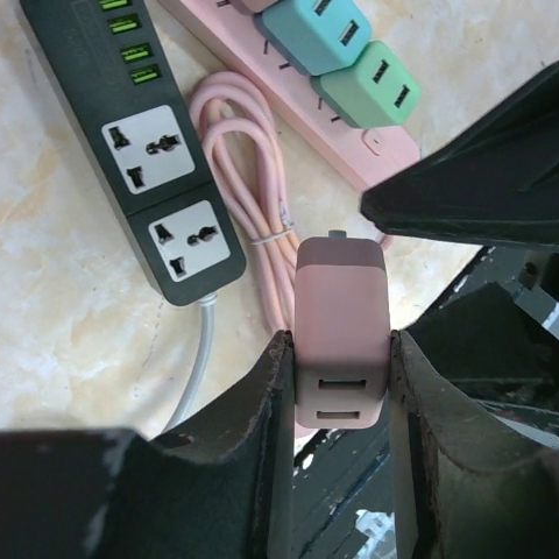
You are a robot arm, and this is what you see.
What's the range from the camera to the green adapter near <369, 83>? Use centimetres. 24.7cm
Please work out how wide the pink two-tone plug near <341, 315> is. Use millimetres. 25mm
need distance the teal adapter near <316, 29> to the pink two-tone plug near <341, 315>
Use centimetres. 15.4cm
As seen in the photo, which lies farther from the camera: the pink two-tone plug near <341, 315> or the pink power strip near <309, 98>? the pink power strip
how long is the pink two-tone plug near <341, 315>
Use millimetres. 57mm
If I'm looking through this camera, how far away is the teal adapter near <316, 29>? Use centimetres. 22.6cm
